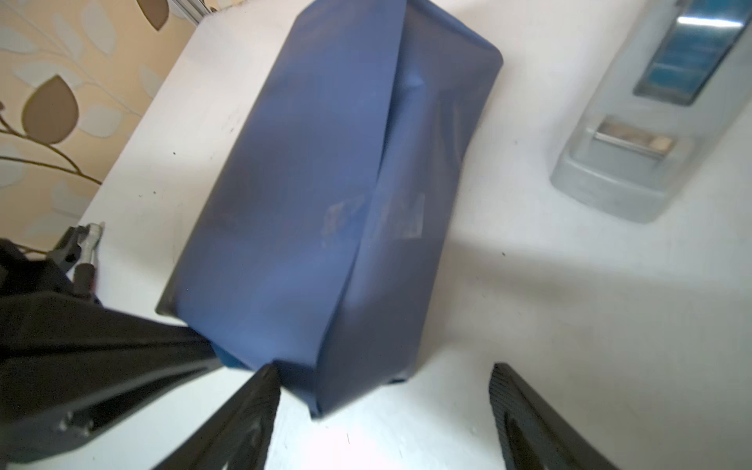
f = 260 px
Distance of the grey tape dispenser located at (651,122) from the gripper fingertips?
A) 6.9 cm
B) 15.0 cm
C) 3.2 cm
B
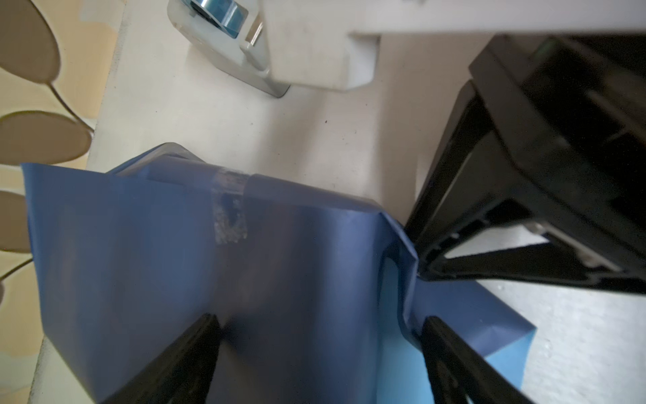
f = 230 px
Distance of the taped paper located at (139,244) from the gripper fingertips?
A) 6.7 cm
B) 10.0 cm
B
